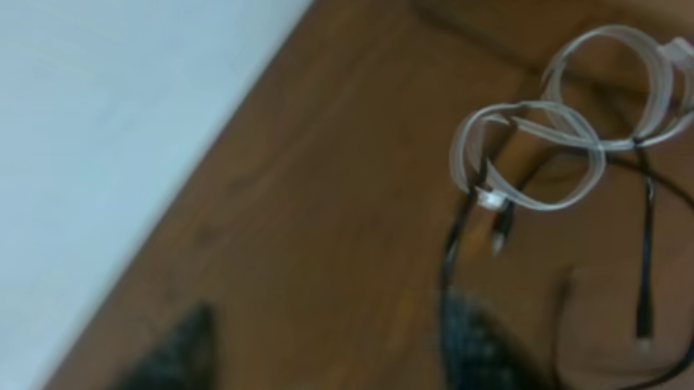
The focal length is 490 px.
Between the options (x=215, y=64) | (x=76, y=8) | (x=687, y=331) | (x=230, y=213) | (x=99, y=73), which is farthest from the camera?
(x=230, y=213)

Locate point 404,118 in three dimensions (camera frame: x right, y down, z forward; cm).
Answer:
(6.1, -8.2, 52.8)

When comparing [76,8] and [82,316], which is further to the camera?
[82,316]

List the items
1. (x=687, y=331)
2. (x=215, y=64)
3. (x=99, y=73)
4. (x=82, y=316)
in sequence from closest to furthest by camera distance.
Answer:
(x=687, y=331) < (x=99, y=73) < (x=215, y=64) < (x=82, y=316)

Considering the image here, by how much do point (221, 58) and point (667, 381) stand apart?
20.80 inches

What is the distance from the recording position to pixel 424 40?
0.54 metres

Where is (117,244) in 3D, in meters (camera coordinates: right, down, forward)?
(-0.306, 0.065, 0.638)

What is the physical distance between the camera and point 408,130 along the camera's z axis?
52.3 centimetres

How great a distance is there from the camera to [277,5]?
58.0 cm

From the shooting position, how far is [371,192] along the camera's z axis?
530 mm

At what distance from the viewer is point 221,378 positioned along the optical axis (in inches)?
22.52

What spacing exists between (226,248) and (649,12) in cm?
50.3

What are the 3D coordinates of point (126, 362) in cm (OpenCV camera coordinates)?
(-29.5, 22.3, 64.7)

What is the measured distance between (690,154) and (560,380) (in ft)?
0.69

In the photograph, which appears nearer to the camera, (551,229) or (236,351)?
(551,229)

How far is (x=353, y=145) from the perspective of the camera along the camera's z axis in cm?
55.1

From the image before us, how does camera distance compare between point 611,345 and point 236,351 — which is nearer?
point 611,345

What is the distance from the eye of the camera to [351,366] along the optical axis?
19.82 inches

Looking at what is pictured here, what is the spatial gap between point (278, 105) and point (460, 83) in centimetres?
22.8

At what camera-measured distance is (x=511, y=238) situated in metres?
0.46

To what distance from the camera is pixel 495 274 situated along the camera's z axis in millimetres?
458

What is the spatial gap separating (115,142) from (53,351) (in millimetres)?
347

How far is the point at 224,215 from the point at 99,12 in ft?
0.91
